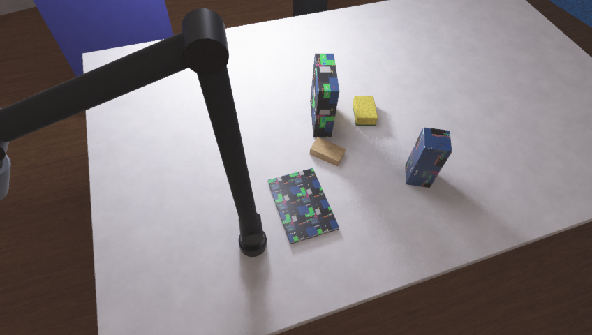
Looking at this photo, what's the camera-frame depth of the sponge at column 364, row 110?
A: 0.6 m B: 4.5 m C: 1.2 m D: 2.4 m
C: 1.2 m
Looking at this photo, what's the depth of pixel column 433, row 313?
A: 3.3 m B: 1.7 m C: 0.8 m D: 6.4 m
B: 1.7 m
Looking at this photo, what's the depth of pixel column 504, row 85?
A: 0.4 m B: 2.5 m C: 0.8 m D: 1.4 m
D: 1.4 m
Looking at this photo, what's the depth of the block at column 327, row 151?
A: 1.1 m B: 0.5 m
A: 1.1 m
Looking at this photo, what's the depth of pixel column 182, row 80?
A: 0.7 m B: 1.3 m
B: 1.3 m
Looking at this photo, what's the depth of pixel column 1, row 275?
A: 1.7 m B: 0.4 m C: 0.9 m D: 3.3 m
A: 1.7 m
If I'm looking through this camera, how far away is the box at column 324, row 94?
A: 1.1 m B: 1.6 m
A: 1.1 m
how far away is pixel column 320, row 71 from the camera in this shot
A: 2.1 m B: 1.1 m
B: 1.1 m
